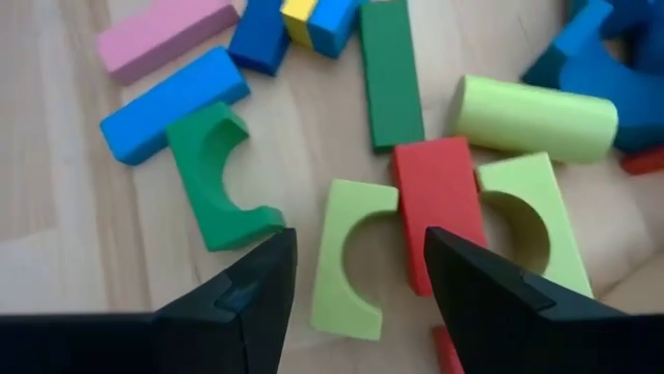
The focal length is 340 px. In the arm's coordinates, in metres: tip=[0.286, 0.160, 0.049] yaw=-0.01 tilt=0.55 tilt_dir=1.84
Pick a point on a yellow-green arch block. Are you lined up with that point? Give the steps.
Yellow-green arch block: at (344, 316)
Spot straight below the gripper: (371, 244)
Error right in the image ≈ -0.009 m
Error up in the image ≈ -0.027 m
Image right, in the arm's axes = (cos(yaw), sin(yaw)) = (cos(-0.01), sin(-0.01)) = (1.000, -0.010)
Image up, in the arm's axes = (-sin(yaw), cos(yaw)) = (0.010, 1.000)
Move = error right × image right + error up × image up = -0.009 × (1.000, -0.010) + (-0.027) × (0.010, 1.000) = (-0.009, -0.027) m
Goal = tip + move = (0.286, 0.160) + (-0.009, -0.027) = (0.277, 0.133) m
Distance to move = √((-0.009)² + (-0.027)²) = 0.028 m
Lined up (within 0.02 m)? 0.028 ≥ 0.02, so no
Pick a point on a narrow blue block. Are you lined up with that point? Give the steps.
Narrow blue block: at (209, 81)
Spot straight below the gripper: (371, 244)
Error right in the image ≈ -0.079 m
Error up in the image ≈ 0.080 m
Image right, in the arm's axes = (cos(yaw), sin(yaw)) = (cos(-0.01), sin(-0.01)) = (1.000, -0.010)
Image up, in the arm's axes = (-sin(yaw), cos(yaw)) = (0.010, 1.000)
Move = error right × image right + error up × image up = -0.079 × (1.000, -0.010) + 0.080 × (0.010, 1.000) = (-0.078, 0.081) m
Goal = tip + move = (0.286, 0.160) + (-0.078, 0.081) = (0.208, 0.241) m
Distance to move = √((-0.078)² + 0.081²) = 0.112 m
Lined up (within 0.02 m)? 0.112 ≥ 0.02, so no
